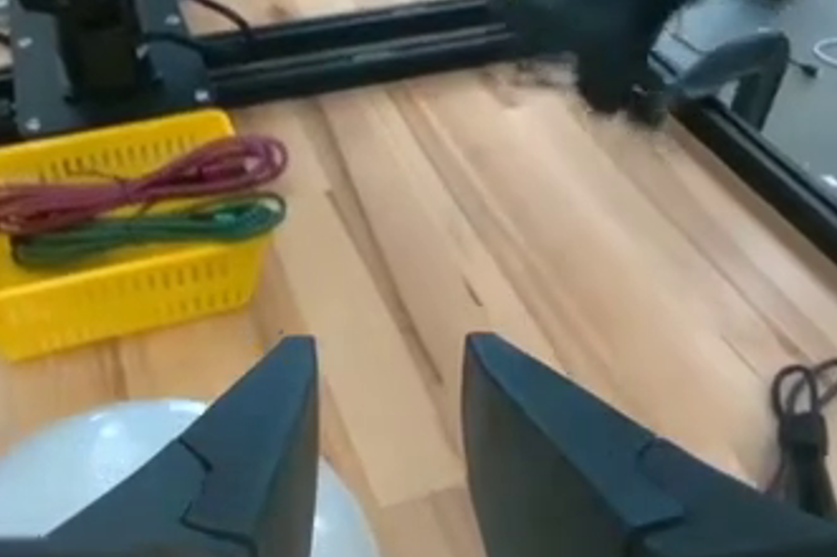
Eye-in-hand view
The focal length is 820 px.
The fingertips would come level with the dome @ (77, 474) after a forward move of 4.4 centimeters.
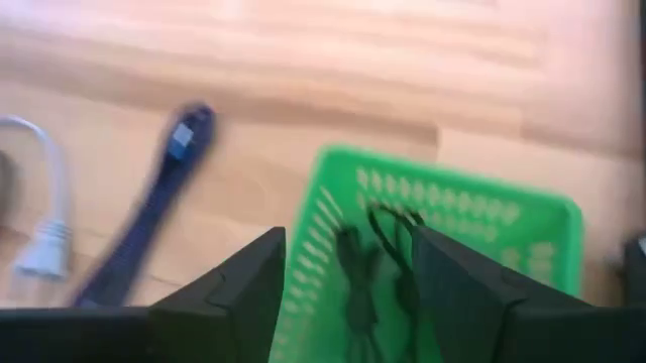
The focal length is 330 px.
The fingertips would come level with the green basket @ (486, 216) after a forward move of 5.0 centimeters.
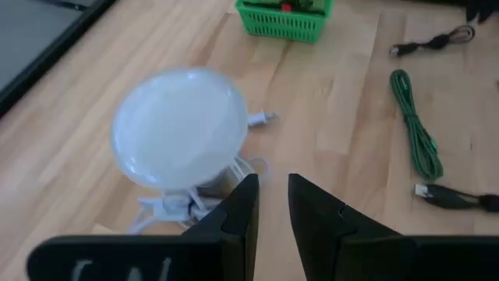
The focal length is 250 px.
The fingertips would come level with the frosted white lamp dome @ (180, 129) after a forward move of 5.3 centimeters.
